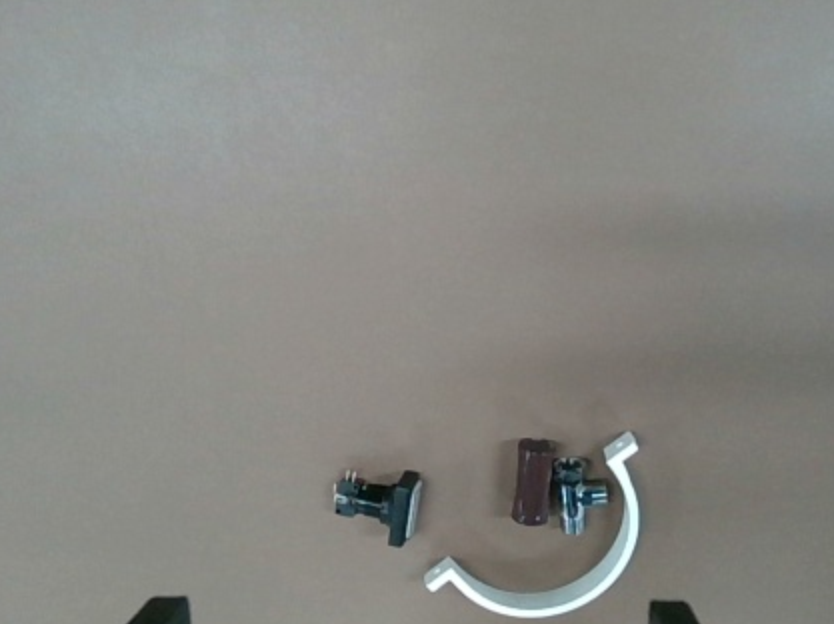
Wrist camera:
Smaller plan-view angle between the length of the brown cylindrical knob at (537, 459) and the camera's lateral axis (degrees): 84
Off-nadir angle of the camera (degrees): 12
